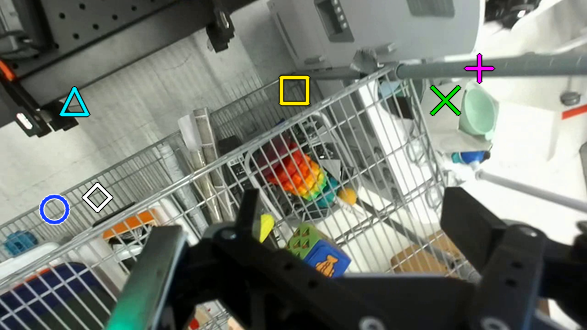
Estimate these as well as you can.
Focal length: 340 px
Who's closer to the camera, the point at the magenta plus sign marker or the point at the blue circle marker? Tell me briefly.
The point at the magenta plus sign marker.
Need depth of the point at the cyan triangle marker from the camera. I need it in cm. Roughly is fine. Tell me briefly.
Around 106 centimeters.
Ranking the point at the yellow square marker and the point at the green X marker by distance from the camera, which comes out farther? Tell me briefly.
Looks like the point at the yellow square marker.
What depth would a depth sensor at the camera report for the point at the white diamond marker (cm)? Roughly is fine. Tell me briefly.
It's 109 centimeters away.
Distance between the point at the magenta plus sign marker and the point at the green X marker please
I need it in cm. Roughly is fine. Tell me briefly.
~46 centimeters
